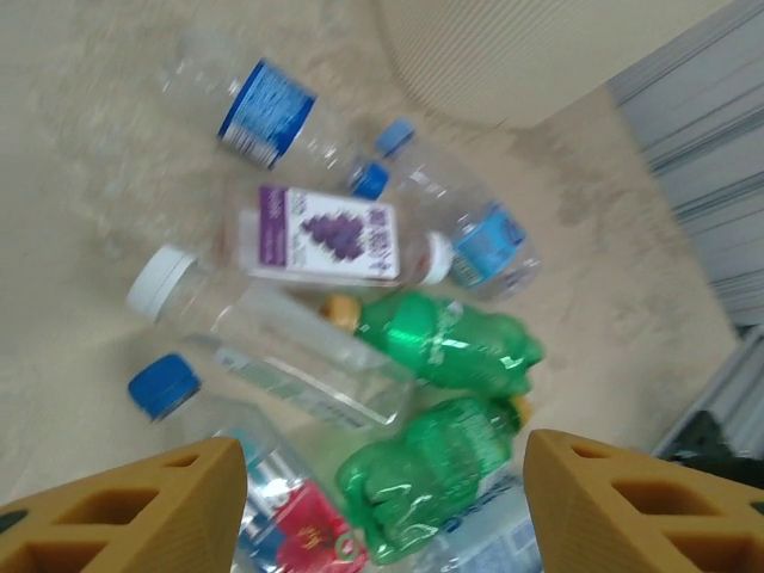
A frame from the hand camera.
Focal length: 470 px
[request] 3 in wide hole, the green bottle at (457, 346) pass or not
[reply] yes
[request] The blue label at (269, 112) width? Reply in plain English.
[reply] I'd put it at 1.6 in.
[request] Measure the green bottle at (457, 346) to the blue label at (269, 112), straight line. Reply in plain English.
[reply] It's about 7.4 in.
